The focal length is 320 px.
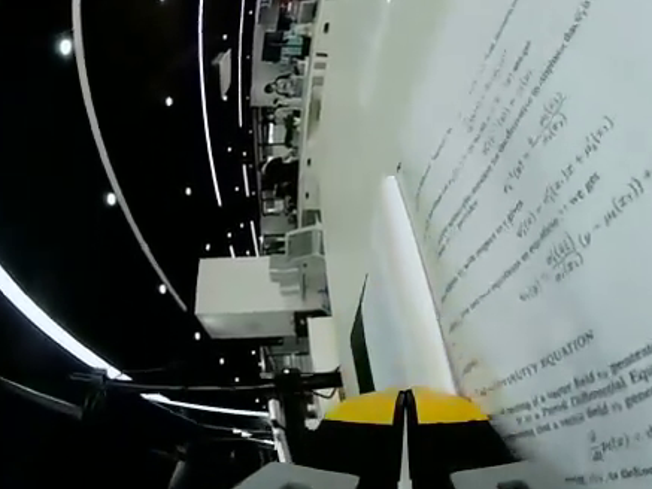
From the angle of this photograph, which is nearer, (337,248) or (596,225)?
(596,225)

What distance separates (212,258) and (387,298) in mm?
5003

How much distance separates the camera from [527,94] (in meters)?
0.057

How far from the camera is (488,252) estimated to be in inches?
3.07

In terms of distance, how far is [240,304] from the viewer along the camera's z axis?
425.3 centimetres

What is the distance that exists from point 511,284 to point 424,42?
0.464 ft

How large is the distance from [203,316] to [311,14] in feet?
13.244

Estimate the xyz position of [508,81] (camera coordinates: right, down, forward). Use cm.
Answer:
(4.5, -4.4, 6.4)

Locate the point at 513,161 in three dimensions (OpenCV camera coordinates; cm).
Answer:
(4.5, -2.1, 6.5)

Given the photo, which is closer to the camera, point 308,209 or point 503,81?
point 503,81

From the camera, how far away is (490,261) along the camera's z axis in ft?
0.254

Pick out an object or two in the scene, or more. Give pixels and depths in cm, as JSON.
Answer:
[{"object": "page", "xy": [624, 114], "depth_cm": 3.2}]

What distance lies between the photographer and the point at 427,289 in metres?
0.123

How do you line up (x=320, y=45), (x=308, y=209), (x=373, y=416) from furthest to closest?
(x=308, y=209), (x=320, y=45), (x=373, y=416)

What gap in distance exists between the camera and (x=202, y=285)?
454.8cm

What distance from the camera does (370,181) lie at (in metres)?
0.264

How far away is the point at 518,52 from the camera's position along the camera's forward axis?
0.192 feet

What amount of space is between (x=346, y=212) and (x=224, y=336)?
4.891 m
